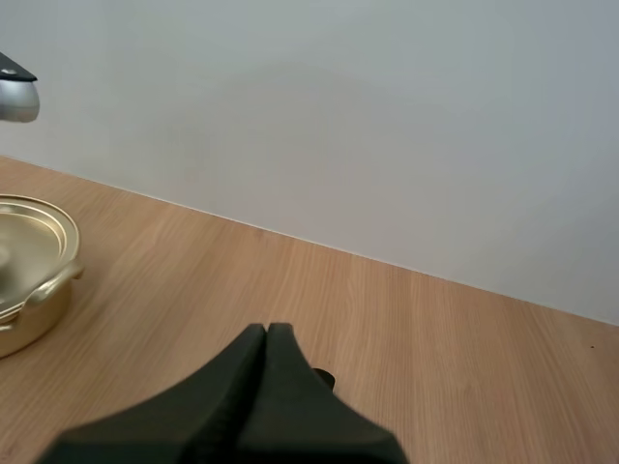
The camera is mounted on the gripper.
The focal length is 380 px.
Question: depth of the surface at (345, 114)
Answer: 40.5 centimetres.

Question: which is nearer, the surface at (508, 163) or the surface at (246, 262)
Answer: The surface at (508, 163).

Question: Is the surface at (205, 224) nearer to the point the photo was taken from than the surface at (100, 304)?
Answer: No.

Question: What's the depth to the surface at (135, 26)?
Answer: 38.9 centimetres.

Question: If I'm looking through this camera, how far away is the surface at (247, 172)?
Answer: 47.4 centimetres.

